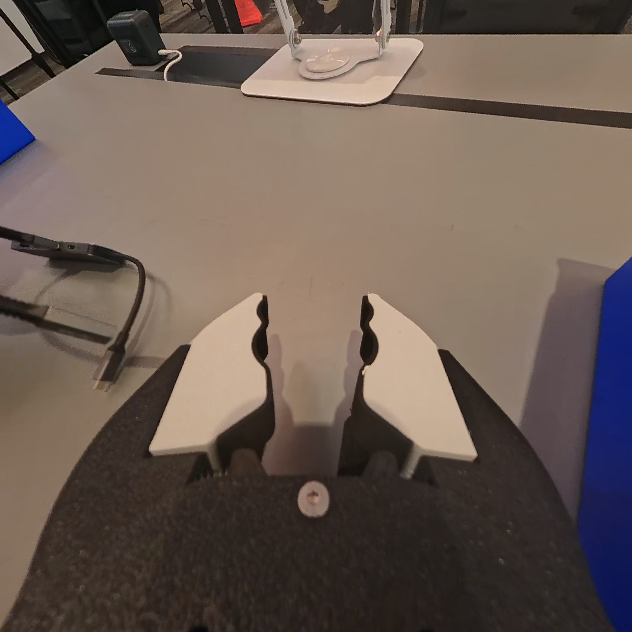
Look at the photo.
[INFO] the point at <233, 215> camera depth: 267 mm
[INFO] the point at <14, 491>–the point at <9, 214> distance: 350 mm
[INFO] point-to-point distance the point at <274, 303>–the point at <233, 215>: 119 mm
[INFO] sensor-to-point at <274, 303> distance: 210 mm
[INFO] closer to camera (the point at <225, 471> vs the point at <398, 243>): the point at <225, 471>
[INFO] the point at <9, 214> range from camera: 336 mm
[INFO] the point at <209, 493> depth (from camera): 49 mm
